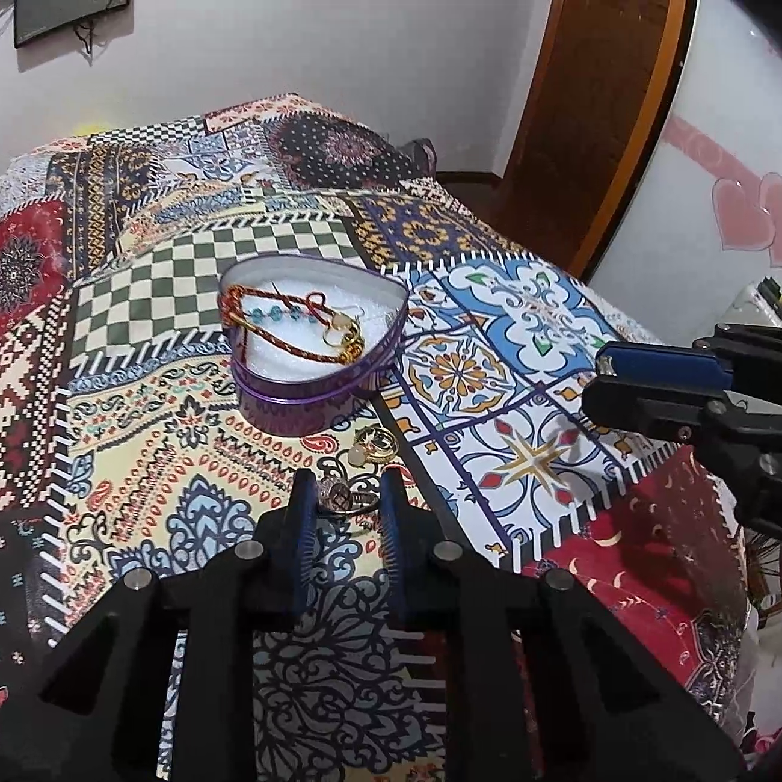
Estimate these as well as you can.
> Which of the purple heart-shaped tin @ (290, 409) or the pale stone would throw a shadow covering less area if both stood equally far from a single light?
the pale stone
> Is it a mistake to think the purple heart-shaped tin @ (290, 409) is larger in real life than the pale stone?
no
